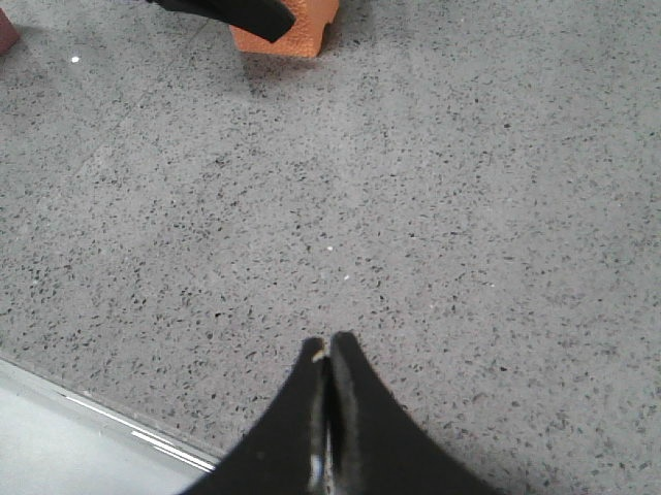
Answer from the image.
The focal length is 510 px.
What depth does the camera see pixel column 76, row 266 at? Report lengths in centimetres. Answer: ~27.4 cm
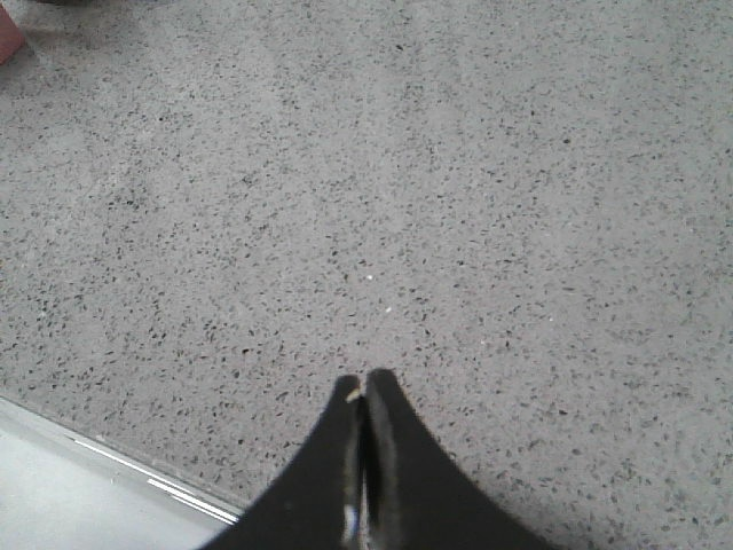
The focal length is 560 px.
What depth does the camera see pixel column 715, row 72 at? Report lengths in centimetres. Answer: ~30.7 cm
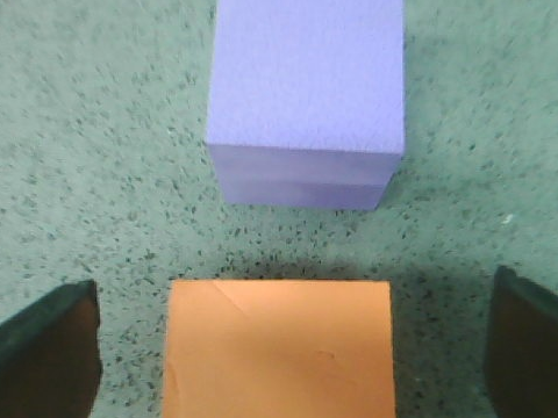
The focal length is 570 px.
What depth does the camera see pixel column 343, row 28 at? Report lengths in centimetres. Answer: ~18.2 cm
